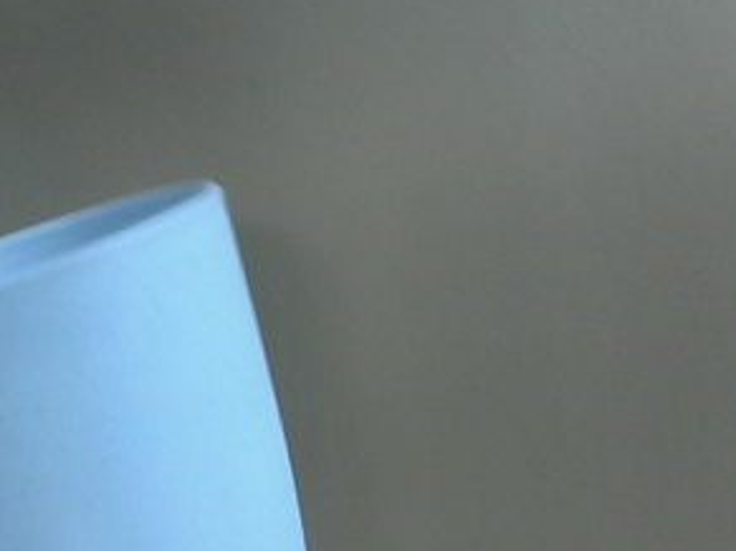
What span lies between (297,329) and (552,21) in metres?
0.091

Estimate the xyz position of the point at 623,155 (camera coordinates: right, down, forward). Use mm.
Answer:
(58, -27, 281)

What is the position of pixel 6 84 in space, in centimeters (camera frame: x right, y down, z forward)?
(-7.6, -4.1, 24.3)

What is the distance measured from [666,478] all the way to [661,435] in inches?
0.42

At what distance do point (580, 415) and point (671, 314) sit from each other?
0.032 metres

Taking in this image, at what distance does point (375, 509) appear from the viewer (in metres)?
0.268

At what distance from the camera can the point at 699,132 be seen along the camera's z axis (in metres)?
0.286

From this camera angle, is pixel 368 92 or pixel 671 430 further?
pixel 671 430

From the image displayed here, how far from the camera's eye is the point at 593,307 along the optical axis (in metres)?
0.281

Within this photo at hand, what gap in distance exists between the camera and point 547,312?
0.278 meters

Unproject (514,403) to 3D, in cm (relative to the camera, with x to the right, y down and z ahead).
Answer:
(3.4, 3.0, 27.7)

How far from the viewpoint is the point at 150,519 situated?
0.203m

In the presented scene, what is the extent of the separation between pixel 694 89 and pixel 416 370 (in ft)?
0.301

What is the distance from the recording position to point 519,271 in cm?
27.5

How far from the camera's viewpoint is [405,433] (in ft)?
0.885

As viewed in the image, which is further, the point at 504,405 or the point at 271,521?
the point at 504,405

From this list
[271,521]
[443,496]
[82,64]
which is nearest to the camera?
[271,521]

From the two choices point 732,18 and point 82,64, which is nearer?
point 82,64

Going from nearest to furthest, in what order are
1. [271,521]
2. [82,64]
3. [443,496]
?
[271,521]
[82,64]
[443,496]

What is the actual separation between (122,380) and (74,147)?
7.0 centimetres

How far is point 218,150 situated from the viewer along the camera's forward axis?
25.6 cm

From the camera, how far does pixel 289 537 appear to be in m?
0.234

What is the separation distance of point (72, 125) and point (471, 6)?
0.093 m
